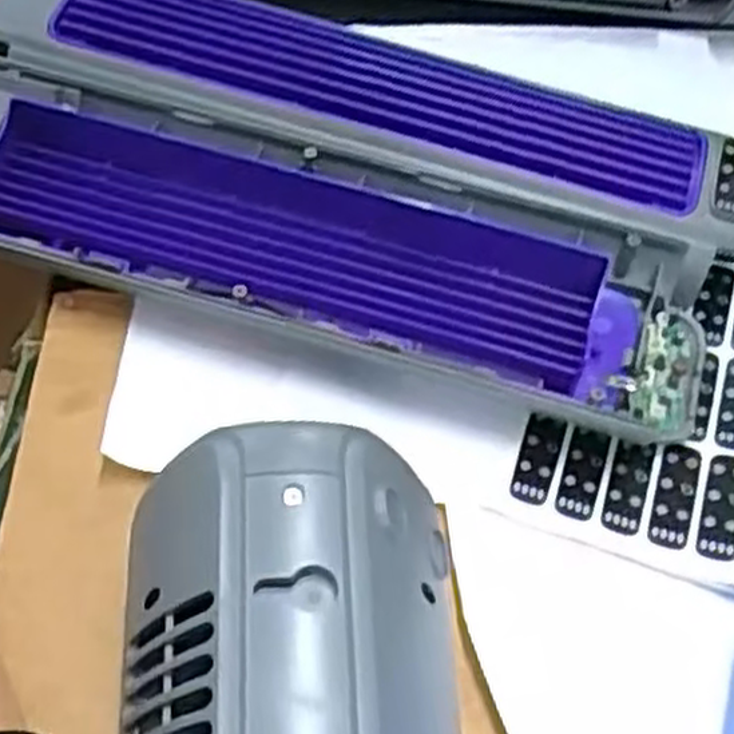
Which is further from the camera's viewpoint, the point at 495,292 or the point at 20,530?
the point at 495,292

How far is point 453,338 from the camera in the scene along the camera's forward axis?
345 mm

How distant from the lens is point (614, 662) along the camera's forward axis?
0.31 m

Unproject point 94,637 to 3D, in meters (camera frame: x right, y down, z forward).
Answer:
(-0.078, 0.077, 0.287)

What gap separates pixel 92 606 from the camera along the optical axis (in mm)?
292

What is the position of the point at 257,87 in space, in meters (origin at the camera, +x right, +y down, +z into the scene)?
(-0.040, -0.102, 0.381)

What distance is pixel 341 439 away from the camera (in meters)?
0.24

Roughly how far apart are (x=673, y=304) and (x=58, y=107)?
22.7 centimetres

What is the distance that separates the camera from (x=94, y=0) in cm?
38.3

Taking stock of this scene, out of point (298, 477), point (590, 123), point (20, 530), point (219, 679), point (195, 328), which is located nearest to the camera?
point (219, 679)

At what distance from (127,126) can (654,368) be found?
0.20 metres

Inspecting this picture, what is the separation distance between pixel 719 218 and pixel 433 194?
10.0 centimetres

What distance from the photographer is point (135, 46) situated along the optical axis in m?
0.38

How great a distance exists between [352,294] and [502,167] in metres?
0.07

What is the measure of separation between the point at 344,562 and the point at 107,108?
0.22 metres

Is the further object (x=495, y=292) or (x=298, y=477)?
(x=495, y=292)

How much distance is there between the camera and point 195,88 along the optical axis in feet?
1.24

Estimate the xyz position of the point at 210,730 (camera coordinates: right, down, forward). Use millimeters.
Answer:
(-33, 77, 211)

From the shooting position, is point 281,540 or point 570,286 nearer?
point 281,540

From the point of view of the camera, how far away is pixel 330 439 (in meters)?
0.24

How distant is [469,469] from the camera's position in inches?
12.85

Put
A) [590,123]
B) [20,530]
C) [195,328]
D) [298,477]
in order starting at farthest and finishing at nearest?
1. [590,123]
2. [195,328]
3. [20,530]
4. [298,477]

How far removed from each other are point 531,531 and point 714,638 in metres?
0.06
